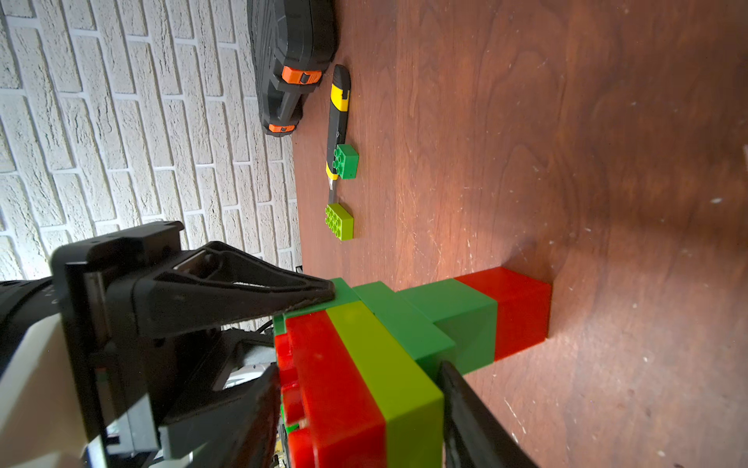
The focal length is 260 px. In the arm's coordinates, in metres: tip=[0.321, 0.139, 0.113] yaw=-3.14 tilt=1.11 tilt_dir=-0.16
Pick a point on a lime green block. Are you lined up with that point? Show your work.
Lime green block: at (364, 352)
Where the gripper would land, going straight down: (482, 327)
Offset right in the image ≈ 0.000 m
Offset up in the image ≈ 0.010 m (as if seen from straight overhead; perspective puts the point's pixel below the landing spot)
Image right, in the arm's axes = (cos(yaw), sin(yaw)) = (cos(-3.14), sin(-3.14)) = (-1.000, -0.002)
Image up, in the arm's axes = (-sin(yaw), cos(yaw)) = (0.002, -1.000)
Move = offset right × image right + offset up × image up = 0.000 × (-1.000, -0.002) + 0.010 × (0.002, -1.000) = (0.000, -0.010) m
Goal = tip + move = (0.321, 0.139) + (0.000, -0.010) = (0.321, 0.129) m
Distance to move = √(0.000² + (-0.010)²) = 0.010 m
Lined up (within 0.02 m)? 0.010 < 0.02, so yes
